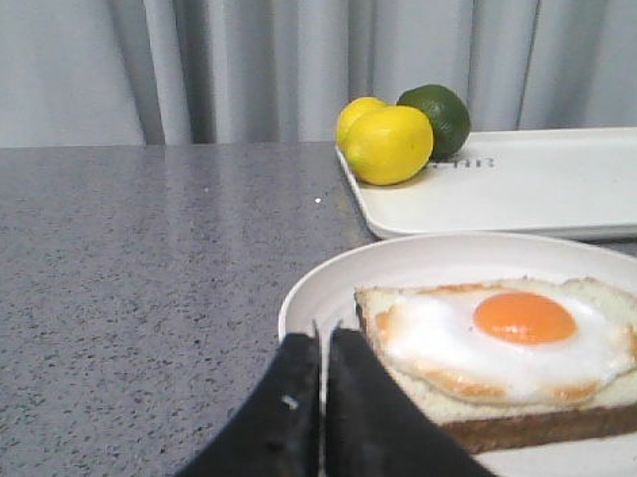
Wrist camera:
Camera-to-pixel [555, 268] range?
a: 0.360 m b: 0.598 m c: 1.651 m d: 0.993 m
a
Camera-to-pixel [43, 450] range?
a: 0.253 m b: 0.171 m
a
Camera-to-pixel [210, 12] range?
a: 1.030 m b: 0.664 m c: 0.428 m d: 0.276 m
b
Camera-to-pixel [234, 379] range?
a: 0.294 m b: 0.581 m c: 0.149 m d: 1.146 m
a
